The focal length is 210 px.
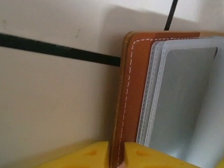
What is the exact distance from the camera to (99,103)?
90 millimetres

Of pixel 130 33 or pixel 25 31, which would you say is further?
pixel 130 33

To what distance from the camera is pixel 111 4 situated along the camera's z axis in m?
0.078

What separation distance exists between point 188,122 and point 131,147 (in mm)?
62

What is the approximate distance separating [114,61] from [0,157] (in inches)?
2.16

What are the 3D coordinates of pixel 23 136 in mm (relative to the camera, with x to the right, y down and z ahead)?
(-31, 18, 73)

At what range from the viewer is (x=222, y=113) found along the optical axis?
12.7cm

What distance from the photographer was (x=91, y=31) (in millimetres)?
76

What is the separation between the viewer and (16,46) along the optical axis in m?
0.062

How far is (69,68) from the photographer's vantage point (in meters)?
0.076

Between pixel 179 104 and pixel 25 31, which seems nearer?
pixel 25 31

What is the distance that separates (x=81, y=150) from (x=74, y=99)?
0.065 ft

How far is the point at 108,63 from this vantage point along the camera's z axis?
0.086 meters

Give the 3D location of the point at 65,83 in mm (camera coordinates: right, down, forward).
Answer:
(-17, 0, 77)

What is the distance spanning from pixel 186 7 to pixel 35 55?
0.081 metres

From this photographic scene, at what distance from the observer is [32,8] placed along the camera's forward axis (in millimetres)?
61

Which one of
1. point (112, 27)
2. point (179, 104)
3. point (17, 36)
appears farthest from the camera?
point (179, 104)
